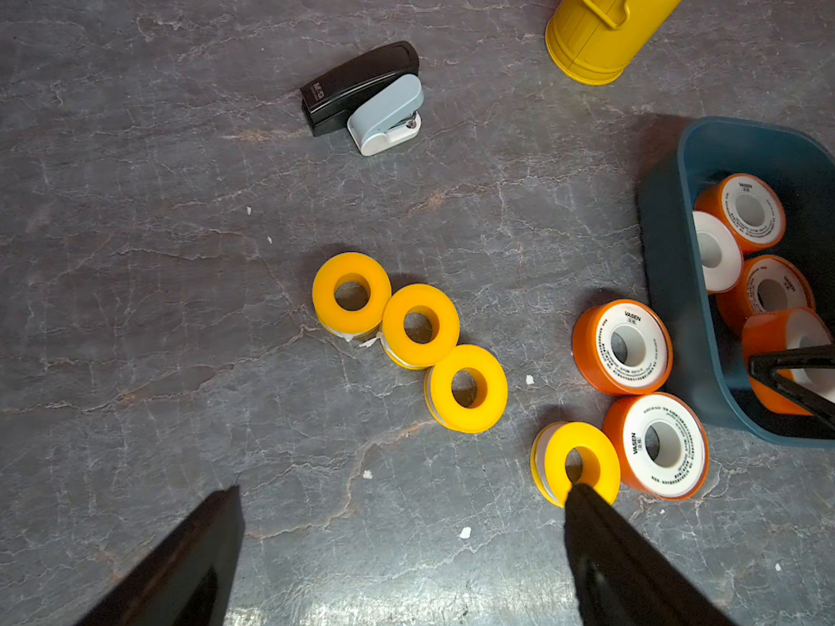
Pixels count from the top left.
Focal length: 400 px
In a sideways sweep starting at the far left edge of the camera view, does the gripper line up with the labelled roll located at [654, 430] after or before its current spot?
after

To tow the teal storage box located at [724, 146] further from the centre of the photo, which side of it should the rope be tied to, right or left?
right

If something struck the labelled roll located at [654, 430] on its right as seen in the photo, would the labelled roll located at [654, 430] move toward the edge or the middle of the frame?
the middle

